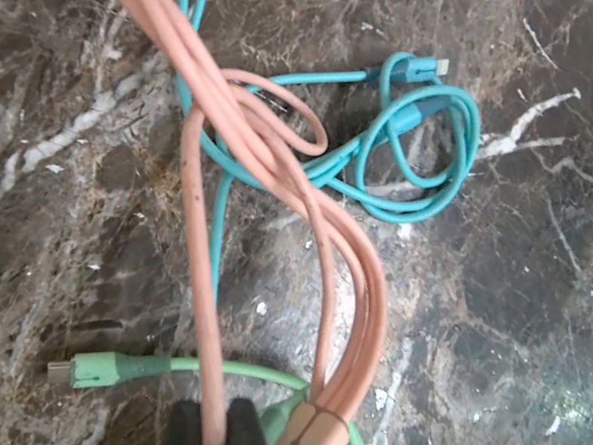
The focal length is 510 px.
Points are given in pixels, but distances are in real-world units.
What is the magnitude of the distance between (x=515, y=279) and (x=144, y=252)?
0.16 m

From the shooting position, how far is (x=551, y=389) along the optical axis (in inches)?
9.94

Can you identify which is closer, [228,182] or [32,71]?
[32,71]

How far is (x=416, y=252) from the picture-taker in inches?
8.76

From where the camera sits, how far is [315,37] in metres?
0.20

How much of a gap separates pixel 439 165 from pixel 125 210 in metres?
0.13

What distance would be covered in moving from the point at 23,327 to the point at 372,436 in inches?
5.26

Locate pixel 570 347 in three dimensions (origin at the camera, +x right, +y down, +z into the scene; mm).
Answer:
(117, 48, 258)

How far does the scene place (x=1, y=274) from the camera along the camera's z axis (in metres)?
0.15

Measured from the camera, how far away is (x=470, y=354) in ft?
0.77

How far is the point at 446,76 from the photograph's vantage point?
230mm

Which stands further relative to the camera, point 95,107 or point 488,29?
point 488,29

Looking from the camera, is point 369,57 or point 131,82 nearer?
point 131,82

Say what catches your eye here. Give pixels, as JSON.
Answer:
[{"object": "teal cable", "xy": [472, 126]}, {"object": "pink cable", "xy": [203, 234]}]

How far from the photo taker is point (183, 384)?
7.09 inches

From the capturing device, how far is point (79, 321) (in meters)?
0.16

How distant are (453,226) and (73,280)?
6.08 inches

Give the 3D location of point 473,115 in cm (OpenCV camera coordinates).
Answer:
(6.9, -4.2, 21.6)
